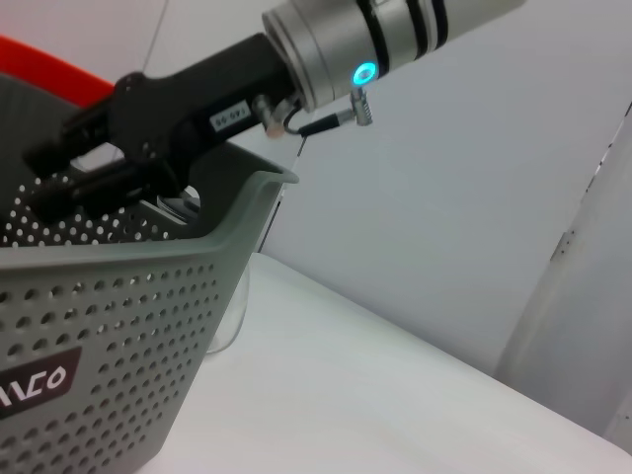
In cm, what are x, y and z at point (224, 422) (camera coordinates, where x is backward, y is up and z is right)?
(-44.5, -13.4, -6.3)

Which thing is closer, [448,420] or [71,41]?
[71,41]

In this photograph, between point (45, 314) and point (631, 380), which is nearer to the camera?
point (45, 314)

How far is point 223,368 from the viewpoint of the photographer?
0.525 metres

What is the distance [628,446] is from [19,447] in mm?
854

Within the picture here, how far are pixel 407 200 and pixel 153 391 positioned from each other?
64.9cm

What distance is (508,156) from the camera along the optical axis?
0.853 meters

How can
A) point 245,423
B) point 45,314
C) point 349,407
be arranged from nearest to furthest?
point 45,314 → point 245,423 → point 349,407

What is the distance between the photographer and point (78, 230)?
423 mm

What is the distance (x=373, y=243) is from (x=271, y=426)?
0.490 metres

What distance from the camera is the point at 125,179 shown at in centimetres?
33.4

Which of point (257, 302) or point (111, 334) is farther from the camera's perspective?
point (257, 302)

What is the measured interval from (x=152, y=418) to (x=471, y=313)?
2.103ft

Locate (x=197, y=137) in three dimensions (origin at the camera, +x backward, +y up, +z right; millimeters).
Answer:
(-327, 56, -61)

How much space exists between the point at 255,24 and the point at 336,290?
1.379ft

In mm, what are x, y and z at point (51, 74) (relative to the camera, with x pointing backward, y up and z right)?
(-423, 116, -179)

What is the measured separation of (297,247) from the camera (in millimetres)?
958

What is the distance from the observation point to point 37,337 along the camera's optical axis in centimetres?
20.9

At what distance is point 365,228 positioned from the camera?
3.023ft

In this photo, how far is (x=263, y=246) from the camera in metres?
0.978

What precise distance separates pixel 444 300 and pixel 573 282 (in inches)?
6.97

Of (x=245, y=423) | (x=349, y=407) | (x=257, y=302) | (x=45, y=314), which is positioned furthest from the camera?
(x=257, y=302)

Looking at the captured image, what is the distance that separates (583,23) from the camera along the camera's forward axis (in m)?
0.816
